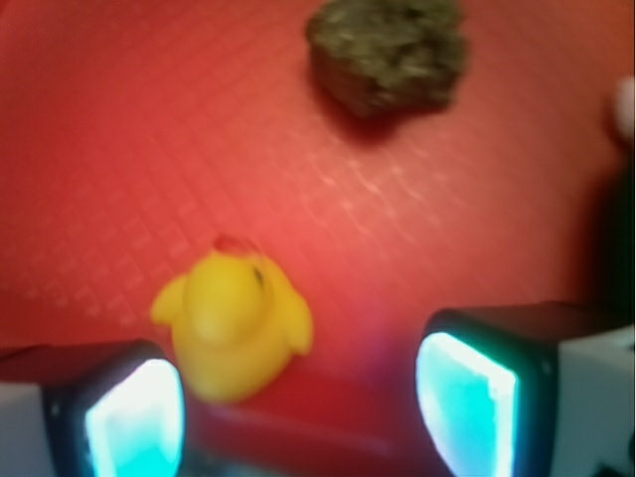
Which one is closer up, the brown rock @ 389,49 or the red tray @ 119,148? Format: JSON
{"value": "brown rock"}
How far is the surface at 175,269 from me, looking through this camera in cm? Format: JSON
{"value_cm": 9.0}
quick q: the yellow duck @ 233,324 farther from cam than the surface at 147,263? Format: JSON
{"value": false}
